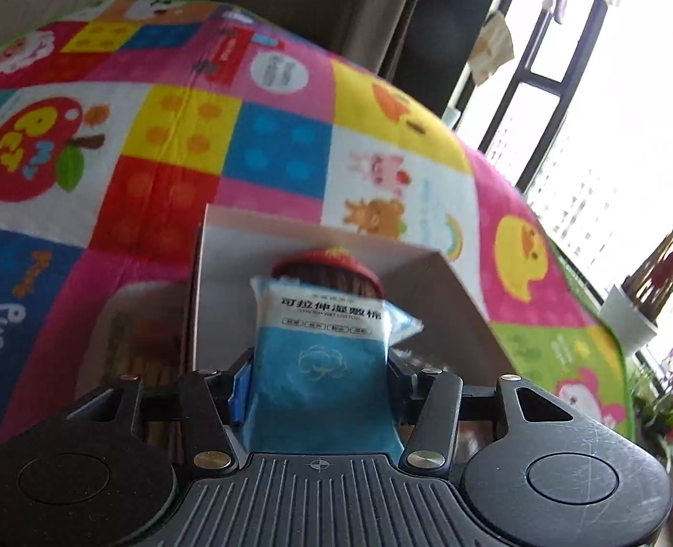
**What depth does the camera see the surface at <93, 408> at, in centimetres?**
The depth is 7.0 centimetres.

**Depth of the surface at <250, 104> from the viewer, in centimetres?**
Around 34.1 centimetres.

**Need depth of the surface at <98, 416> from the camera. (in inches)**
Maybe 2.8 inches.

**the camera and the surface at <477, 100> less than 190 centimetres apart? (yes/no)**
No

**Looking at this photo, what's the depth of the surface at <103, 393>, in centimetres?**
The depth is 7.6 centimetres.

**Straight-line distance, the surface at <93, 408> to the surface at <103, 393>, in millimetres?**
It comes to 7 millimetres.

